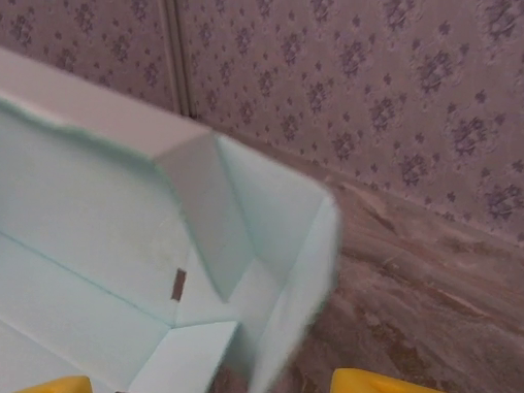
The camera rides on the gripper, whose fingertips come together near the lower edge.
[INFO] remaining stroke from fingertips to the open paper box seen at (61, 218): 4.2 inches
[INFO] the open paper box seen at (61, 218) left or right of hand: Left
